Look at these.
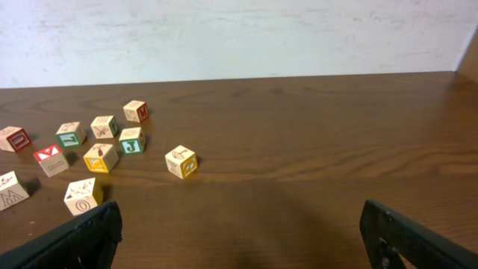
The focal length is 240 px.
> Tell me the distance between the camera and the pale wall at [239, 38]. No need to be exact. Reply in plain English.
22 inches, roughly.
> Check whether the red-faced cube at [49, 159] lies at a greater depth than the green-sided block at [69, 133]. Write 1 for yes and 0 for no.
0
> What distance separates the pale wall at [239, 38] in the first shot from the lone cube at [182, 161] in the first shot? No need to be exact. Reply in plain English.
Somewhere around 14 inches.
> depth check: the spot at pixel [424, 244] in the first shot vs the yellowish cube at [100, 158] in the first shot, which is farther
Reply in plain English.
The yellowish cube at [100, 158] in the first shot.
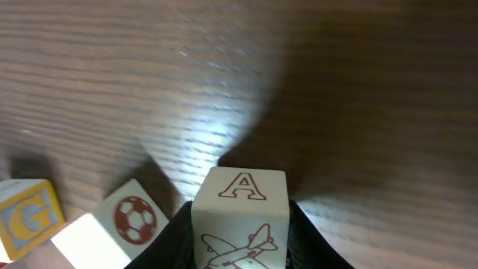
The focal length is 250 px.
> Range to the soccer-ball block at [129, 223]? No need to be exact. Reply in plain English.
About 4 inches from the camera.
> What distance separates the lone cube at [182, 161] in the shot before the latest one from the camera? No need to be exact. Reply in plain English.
Approximately 13 inches.
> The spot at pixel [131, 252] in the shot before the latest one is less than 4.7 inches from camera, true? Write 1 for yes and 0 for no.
0
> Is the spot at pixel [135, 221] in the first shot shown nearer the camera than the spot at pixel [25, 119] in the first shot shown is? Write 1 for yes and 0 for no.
1
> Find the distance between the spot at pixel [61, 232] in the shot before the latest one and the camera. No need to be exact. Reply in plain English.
Approximately 3 inches.
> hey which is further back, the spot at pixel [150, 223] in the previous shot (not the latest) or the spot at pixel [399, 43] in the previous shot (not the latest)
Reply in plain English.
The spot at pixel [399, 43] in the previous shot (not the latest) is the farther one.
